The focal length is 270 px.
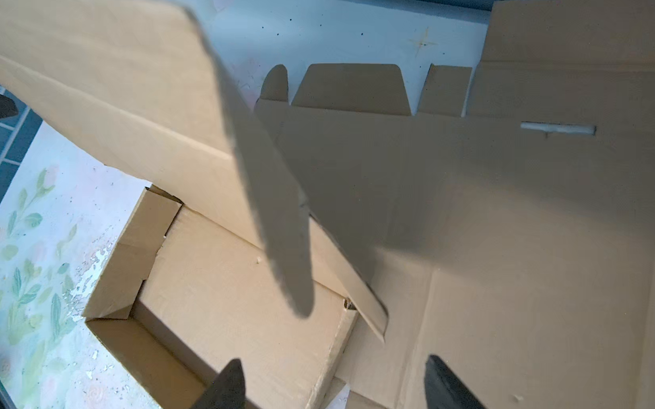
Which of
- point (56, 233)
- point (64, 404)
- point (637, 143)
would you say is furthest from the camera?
point (56, 233)

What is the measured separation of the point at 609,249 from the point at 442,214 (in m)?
0.131

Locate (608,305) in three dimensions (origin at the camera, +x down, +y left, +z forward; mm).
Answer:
(76, -227, 211)

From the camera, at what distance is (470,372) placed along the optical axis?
229 mm

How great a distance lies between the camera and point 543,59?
0.264m

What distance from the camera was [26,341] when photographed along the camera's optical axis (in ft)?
1.407

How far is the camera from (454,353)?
0.236 meters

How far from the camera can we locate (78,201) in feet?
1.520

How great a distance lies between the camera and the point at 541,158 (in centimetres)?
25.1

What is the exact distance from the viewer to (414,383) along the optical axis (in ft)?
0.788

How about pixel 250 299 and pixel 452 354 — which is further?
pixel 250 299

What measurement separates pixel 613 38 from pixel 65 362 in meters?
0.743

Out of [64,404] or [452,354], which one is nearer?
[452,354]

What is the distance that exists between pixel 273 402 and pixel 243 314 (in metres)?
0.092

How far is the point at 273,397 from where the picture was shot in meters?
0.278

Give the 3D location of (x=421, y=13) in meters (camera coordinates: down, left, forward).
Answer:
(-0.213, -0.113, 0.332)

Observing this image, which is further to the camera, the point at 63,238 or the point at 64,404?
the point at 63,238

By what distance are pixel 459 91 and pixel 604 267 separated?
0.196 m

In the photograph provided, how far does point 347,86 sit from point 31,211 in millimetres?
613

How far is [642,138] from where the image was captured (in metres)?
0.230

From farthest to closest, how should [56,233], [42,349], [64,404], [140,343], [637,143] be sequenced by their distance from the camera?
[56,233]
[42,349]
[64,404]
[140,343]
[637,143]

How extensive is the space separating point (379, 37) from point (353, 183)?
17.8 centimetres

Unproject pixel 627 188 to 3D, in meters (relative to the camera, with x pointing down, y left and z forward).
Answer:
(-0.013, -0.254, 0.225)
